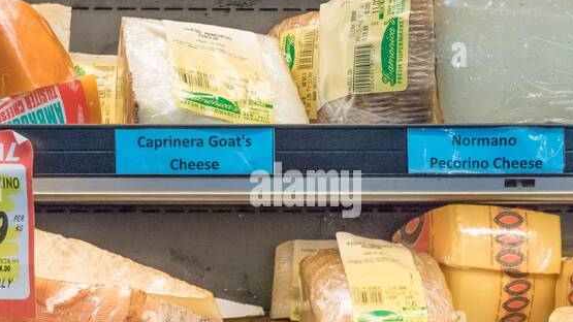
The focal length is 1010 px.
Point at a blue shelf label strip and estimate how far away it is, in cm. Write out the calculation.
Position in the image: (193, 151)
Edges: (116, 152), (273, 151)
Size in pixels = √((273 − 116)² + (152 − 151)²) = 157 px
Actual size ≈ 7.9 cm
Depth = focal length × actual size / size in pixels = 1010 × 7.9 / 157 = 50.8 cm
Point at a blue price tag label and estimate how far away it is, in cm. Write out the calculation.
Position in the image: (485, 151)
Edges: (408, 150), (565, 152)
Size in pixels = √((565 − 408)² + (152 − 150)²) = 157 px
Actual size ≈ 7.9 cm
Depth = focal length × actual size / size in pixels = 1010 × 7.9 / 157 = 50.8 cm
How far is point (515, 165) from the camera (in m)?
0.507
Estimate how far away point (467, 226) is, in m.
0.665
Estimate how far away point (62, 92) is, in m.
0.552
